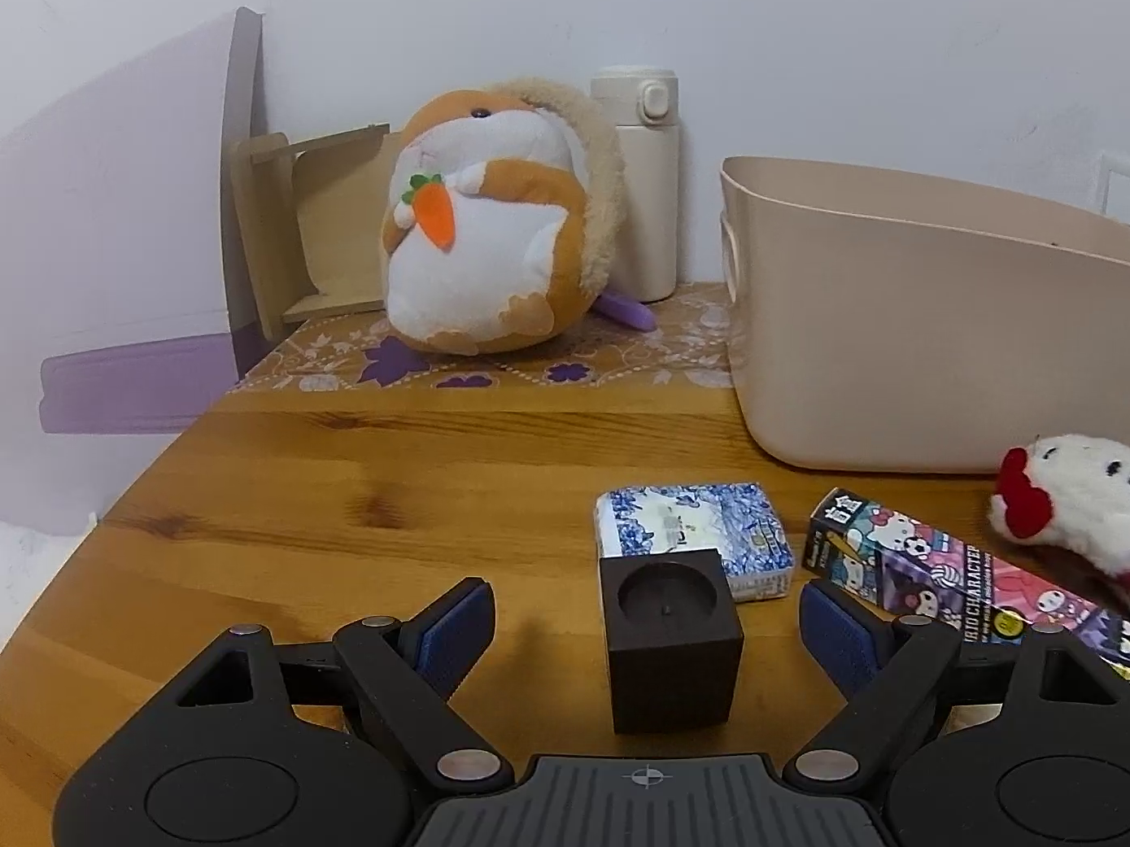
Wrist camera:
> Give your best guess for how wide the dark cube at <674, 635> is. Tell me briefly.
About 3.2 cm, judging by the image.
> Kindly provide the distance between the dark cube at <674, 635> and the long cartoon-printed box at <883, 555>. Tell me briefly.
Looks like 9.0 cm.
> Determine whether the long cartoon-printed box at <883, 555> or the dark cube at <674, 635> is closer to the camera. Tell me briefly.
The dark cube is nearer.
